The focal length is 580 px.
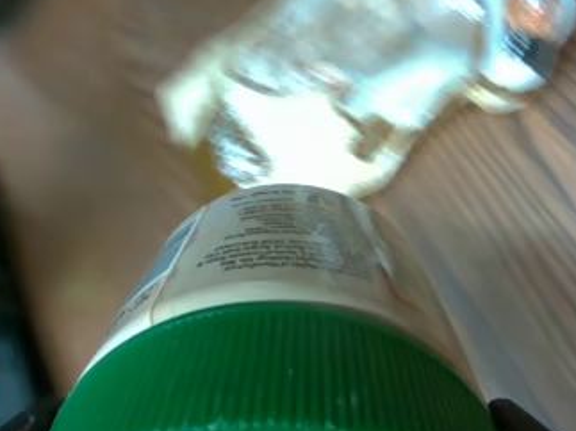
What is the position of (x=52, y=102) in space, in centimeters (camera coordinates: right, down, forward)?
(-19.2, -9.2, 47.2)

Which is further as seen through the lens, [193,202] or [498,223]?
[193,202]

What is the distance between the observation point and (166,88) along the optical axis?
39.0cm

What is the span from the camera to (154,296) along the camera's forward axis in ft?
0.296

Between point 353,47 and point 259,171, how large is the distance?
0.259ft

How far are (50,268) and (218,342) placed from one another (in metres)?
0.416

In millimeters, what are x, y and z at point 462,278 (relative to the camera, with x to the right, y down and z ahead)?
(79, 29, 261)

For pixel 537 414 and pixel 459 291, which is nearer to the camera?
pixel 537 414

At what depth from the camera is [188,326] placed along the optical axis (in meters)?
0.078

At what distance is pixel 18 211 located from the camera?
1.590 feet

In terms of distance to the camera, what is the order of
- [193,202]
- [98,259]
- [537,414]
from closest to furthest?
[537,414] < [193,202] < [98,259]

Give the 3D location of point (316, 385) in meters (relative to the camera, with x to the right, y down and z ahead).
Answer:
(0.003, 0.020, 0.067)

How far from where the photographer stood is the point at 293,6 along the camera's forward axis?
31.2 cm

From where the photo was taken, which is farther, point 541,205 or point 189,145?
point 189,145

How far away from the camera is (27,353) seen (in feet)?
1.402

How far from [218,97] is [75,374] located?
234mm

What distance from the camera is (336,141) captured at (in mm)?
293

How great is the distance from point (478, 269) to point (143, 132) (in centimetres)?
24.8

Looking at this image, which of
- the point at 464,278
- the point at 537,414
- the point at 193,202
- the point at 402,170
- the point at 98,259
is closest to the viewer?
the point at 537,414

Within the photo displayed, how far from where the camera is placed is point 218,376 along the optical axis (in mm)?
68

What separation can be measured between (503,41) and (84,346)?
13.26 inches

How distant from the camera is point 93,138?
1.425 feet
